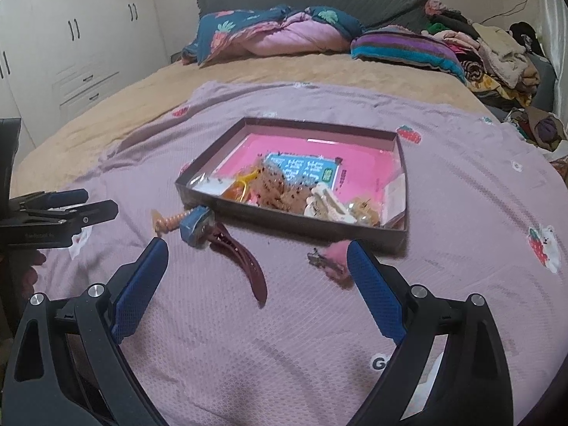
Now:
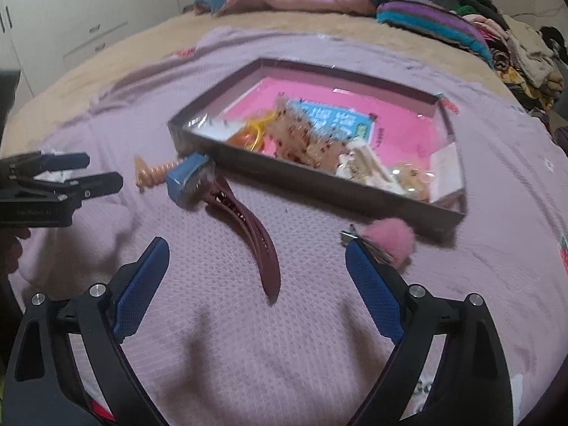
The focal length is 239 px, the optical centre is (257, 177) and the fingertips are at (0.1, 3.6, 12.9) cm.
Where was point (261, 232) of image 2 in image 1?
[251, 259]
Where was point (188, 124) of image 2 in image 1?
[190, 182]
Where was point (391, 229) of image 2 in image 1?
[343, 249]
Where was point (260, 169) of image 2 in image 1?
[247, 214]
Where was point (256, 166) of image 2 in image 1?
[244, 213]
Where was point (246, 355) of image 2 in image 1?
[246, 344]
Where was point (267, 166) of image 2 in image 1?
[252, 212]
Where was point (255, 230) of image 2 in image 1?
[246, 258]
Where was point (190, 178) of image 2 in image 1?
[197, 224]
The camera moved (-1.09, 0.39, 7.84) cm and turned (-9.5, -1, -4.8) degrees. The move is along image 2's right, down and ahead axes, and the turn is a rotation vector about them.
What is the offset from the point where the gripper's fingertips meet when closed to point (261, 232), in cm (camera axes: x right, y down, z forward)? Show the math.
Match in image 1: (251, 259)
Lens distortion: too large to triangulate
Depth ≈ 17.2 cm
Right of the camera = (x − centre x) × depth / focal length = (261 − 257) × 17.2 / 239 = 0.3 cm
Down from the camera = (y − centre y) × depth / focal length = (232 − 177) × 17.2 / 239 = 4.0 cm
Offset = (right, down, depth) − fingertips = (0.3, 4.0, 17.2) − (0.1, 3.6, 12.9) = (0.2, 0.4, 4.3) cm
Would the fingertips close on that exact spot? no
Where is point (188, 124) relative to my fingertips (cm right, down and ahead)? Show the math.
Match in image 1: (190, 182)
Lens distortion: too large to triangulate
Depth ≈ 27.2 cm
Right of the camera ≈ -8.2 cm
Down from the camera ≈ -6.3 cm
Offset = (right, down, depth) − fingertips = (-8.2, -6.3, 27.2) − (0.1, 3.6, 12.9) = (-8.3, -9.9, 14.3) cm
Would the fingertips close on that exact spot? no
